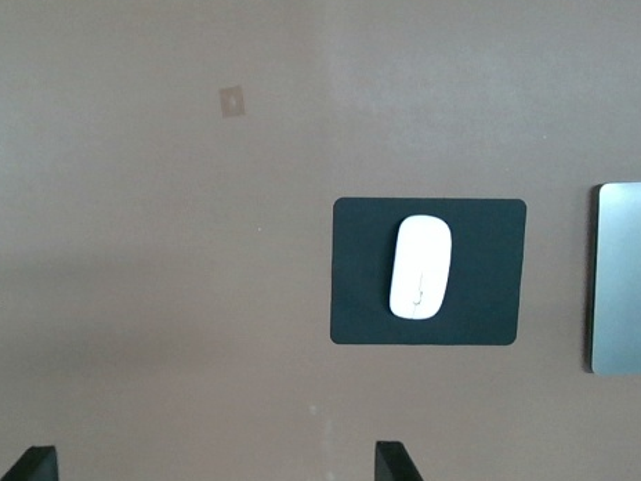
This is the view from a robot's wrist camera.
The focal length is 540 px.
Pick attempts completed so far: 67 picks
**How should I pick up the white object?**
Grip it gently by its long sides

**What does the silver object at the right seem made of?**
Metal

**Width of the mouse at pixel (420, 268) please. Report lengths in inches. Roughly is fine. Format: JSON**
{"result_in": 2}

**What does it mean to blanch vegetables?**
Boil briefly, then cool in ice water

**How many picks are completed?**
67 picks

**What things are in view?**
A mouse, a dark pad, a silver device's edge

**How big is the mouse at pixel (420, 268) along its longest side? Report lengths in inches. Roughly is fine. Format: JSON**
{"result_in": 4}

